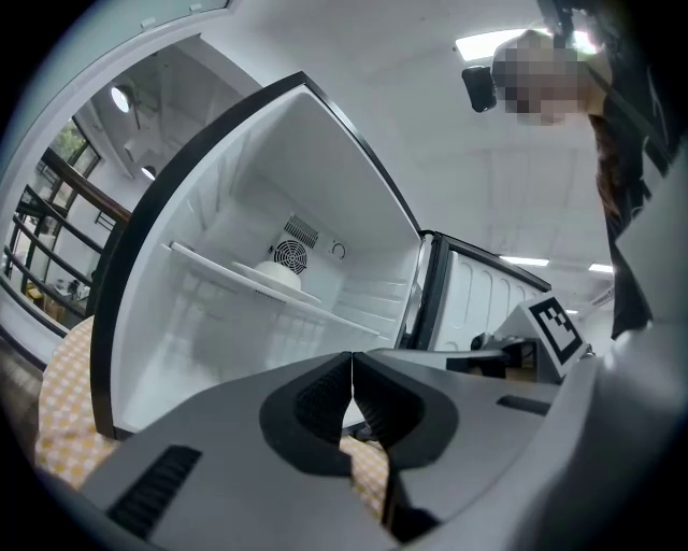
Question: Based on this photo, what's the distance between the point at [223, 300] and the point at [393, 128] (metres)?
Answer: 2.874m or so.

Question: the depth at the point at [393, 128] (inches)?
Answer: 73.4in, roughly.

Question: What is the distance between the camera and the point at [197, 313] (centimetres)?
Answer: Its depth is about 23.3cm.

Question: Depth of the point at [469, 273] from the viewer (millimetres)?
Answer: Around 318mm.

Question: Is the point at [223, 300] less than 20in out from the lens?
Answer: yes

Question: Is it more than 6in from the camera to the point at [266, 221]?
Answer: yes

